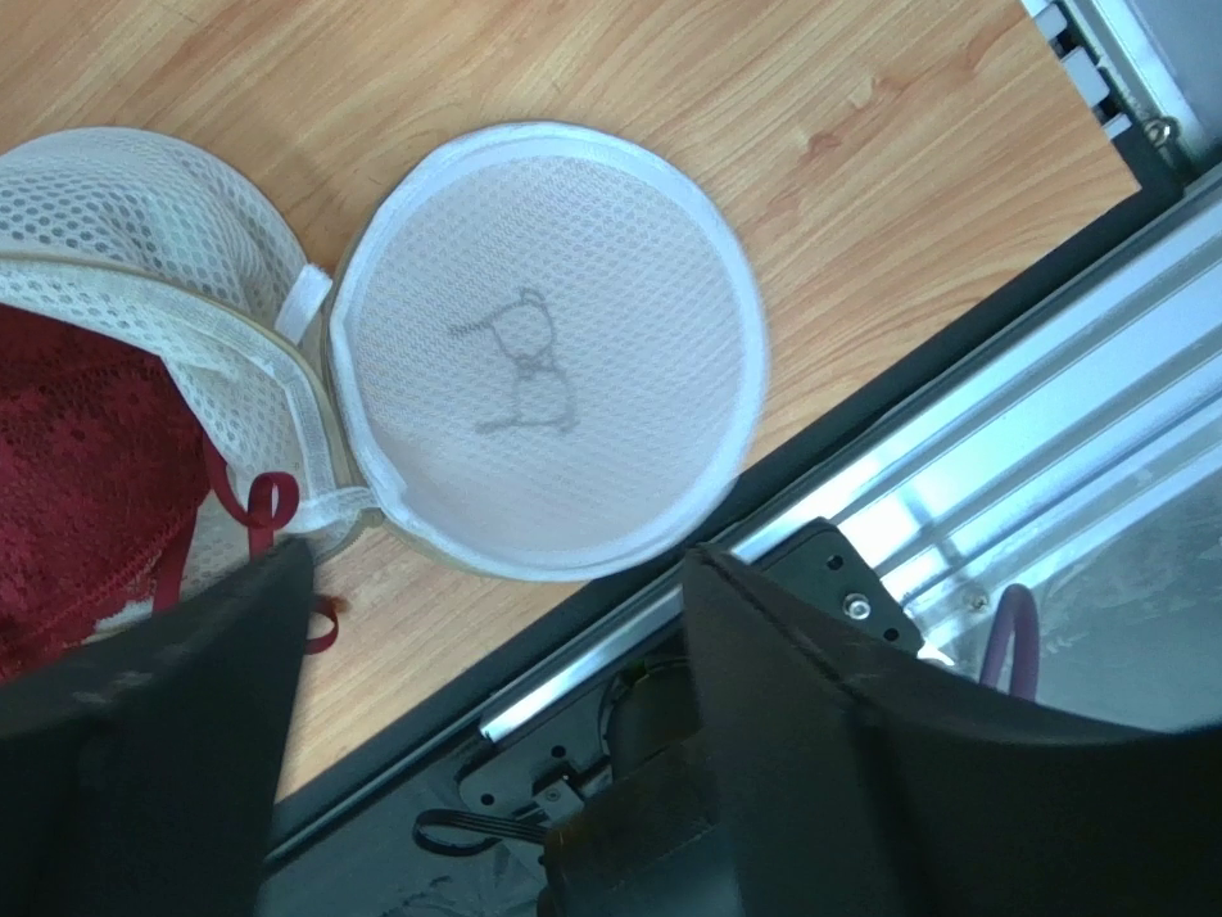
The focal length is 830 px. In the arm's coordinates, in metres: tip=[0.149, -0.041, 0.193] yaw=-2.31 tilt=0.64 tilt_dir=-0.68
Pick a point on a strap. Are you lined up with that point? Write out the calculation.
Strap: pixel (313, 290)
Spot straight below the gripper: (523, 390)
Gap right in the image ≈ -0.074 m
Gap up in the image ≈ 0.041 m
Image right, in the arm's axes = (cos(yaw), sin(yaw)) = (cos(-2.31), sin(-2.31)) = (-0.674, -0.739)
Image up, in the arm's axes = (-sin(yaw), cos(yaw)) = (0.739, -0.674)
Move = gap right × image right + gap up × image up = -0.074 × (-0.674, -0.739) + 0.041 × (0.739, -0.674) = (0.080, 0.027) m
Target = tip + move = (0.149, -0.041) + (0.080, 0.027) = (0.229, -0.014) m
Length of the move = √(0.080² + 0.027²) = 0.084 m
Lined up (within 0.02 m)? 0.084 ≥ 0.02, so no
